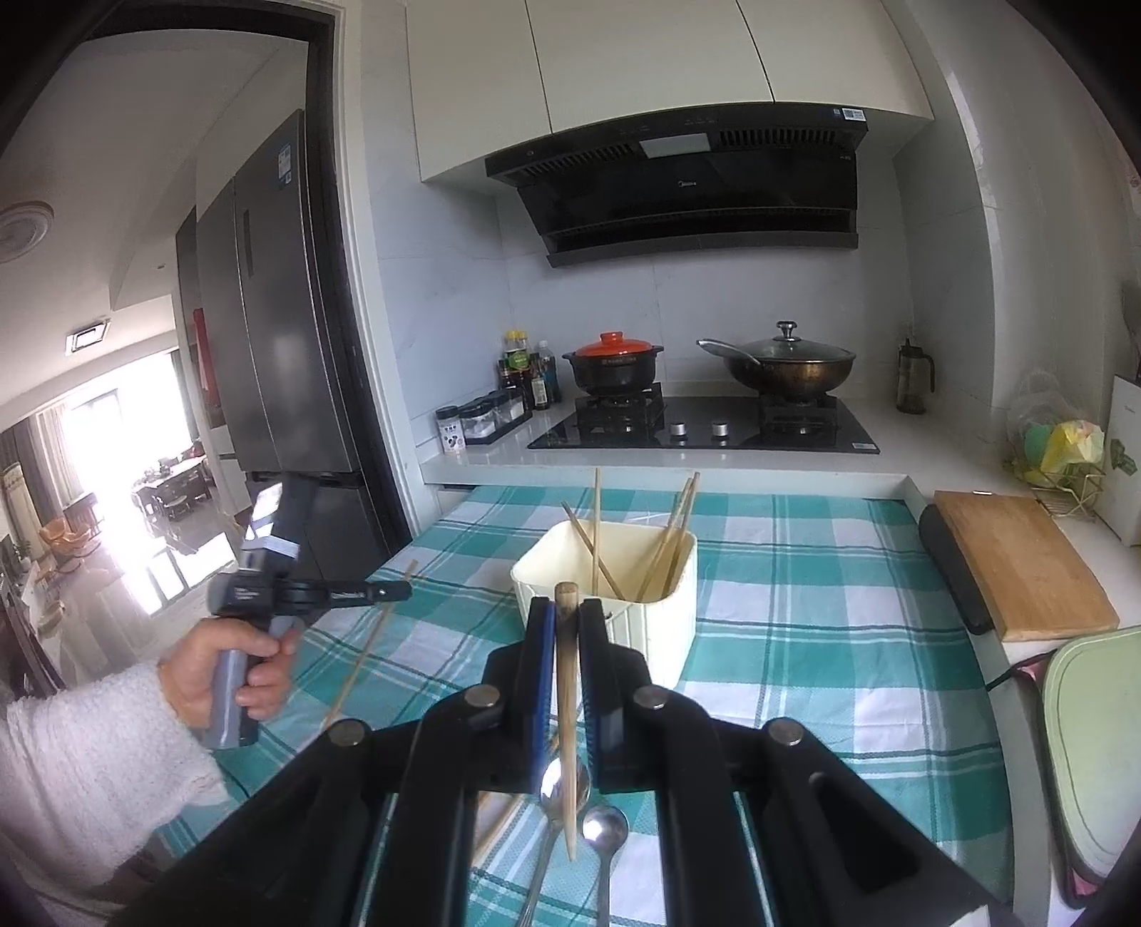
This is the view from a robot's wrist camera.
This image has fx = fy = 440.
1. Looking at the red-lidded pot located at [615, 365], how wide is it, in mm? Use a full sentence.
The true width of the red-lidded pot located at [615, 365] is 206 mm.
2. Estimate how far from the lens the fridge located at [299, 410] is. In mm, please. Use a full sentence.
The fridge located at [299, 410] has a depth from the camera of 1058 mm.
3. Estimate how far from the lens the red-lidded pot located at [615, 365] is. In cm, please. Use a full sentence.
From the viewpoint of this photo, the red-lidded pot located at [615, 365] is 98.0 cm away.
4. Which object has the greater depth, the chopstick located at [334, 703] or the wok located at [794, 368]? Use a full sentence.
Checking the chopstick located at [334, 703] against the wok located at [794, 368], the farther from the camera turns out to be the wok.
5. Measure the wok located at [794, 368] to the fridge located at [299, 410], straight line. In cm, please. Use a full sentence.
In the real scene, the wok located at [794, 368] and the fridge located at [299, 410] are separated by 123.9 cm, point to point.
